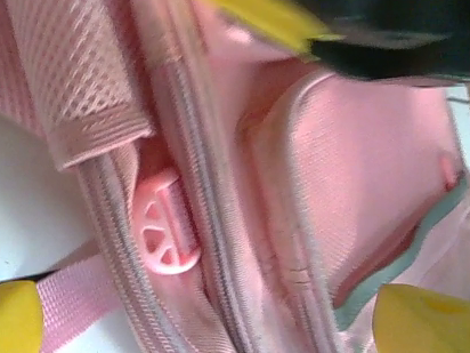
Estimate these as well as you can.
axial distance tip to the pink plastic buckle seen at <164, 232> (inches)	2
